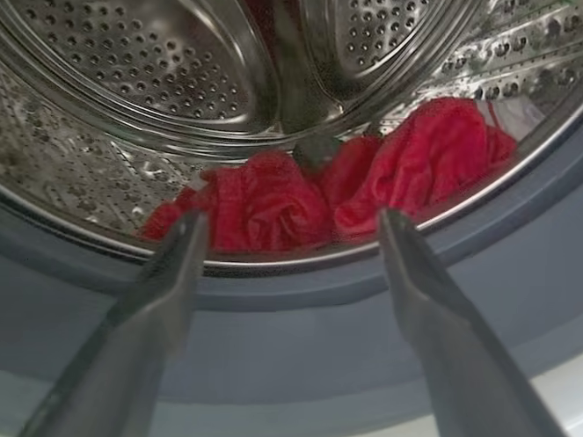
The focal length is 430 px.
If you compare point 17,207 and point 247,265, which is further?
point 247,265

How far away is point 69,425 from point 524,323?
17.2 centimetres

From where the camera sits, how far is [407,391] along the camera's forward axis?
0.599 feet

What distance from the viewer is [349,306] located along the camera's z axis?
220mm

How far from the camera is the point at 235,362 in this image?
0.18m

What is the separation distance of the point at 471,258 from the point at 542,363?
0.06m

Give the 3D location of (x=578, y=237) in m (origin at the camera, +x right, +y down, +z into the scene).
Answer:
(0.126, 0.009, 0.187)

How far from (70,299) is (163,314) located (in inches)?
4.25

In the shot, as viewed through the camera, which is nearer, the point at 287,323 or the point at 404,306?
the point at 404,306

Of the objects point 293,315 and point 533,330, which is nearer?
point 533,330

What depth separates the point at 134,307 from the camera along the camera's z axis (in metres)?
0.08

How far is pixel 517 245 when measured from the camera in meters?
0.21

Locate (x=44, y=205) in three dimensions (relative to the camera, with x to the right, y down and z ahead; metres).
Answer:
(-0.115, -0.006, 0.203)

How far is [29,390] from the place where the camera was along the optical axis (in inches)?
5.45

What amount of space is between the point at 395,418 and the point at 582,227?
0.386ft

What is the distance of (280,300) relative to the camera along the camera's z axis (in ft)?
0.74

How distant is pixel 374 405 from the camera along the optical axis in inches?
7.22

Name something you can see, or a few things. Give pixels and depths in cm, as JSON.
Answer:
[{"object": "clothes", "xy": [427, 156], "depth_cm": 28.1}]
